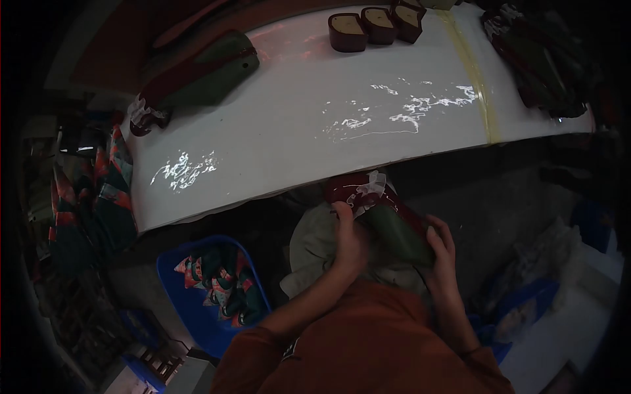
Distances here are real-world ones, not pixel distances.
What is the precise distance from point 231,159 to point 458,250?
1.264 meters

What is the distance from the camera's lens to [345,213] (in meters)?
0.288

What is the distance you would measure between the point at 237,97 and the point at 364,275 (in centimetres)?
42.4

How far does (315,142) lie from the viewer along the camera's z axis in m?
0.260

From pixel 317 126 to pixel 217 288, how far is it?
0.713 meters

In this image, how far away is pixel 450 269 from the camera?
0.287 m

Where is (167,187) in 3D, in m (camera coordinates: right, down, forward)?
(-0.285, -0.031, 0.289)

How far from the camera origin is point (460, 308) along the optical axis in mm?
272

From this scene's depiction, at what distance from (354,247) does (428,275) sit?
157 mm

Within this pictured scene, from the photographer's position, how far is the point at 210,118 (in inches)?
10.28

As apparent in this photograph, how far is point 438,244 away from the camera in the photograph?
295mm

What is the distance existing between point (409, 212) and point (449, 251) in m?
0.105

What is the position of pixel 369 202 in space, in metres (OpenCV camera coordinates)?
(0.066, -0.004, 0.285)

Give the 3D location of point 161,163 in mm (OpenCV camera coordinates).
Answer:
(-300, -76, 282)

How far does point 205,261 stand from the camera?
2.199 ft

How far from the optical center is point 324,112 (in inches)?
9.86

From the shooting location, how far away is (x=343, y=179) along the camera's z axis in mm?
290
